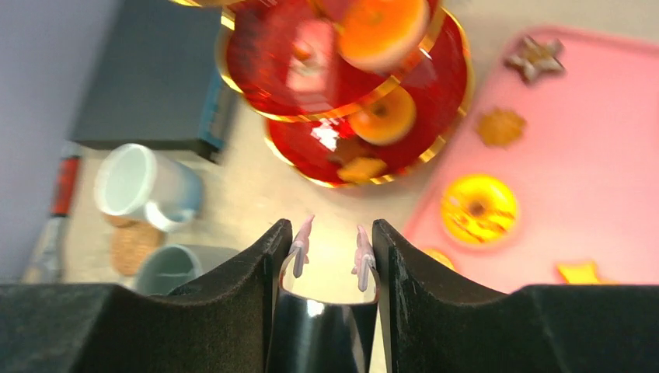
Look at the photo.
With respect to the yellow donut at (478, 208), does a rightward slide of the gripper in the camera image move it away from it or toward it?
toward it
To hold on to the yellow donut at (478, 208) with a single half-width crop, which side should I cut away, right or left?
left
